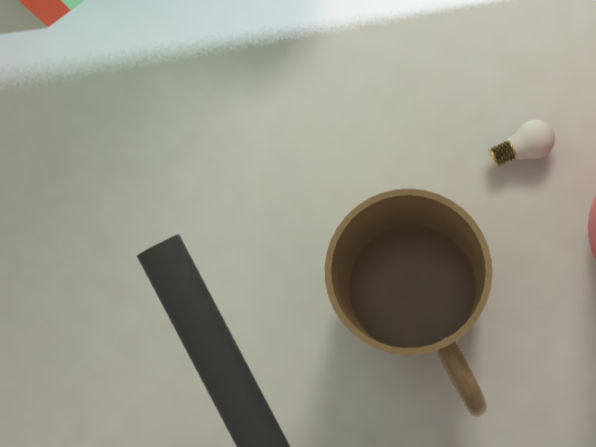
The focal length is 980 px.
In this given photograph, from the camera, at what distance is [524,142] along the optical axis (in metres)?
0.53

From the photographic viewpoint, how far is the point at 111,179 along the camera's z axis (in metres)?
0.58

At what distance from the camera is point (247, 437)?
1.432ft

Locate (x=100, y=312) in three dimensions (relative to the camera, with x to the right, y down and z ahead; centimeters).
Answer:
(-11.4, 5.1, 56.5)

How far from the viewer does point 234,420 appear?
0.44 m

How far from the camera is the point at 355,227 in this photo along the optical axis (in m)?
0.48

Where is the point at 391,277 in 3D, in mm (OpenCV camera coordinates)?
(52, 30, 542)

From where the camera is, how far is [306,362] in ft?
1.79

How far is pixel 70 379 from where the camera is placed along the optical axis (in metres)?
0.56

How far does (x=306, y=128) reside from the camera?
56.5 cm
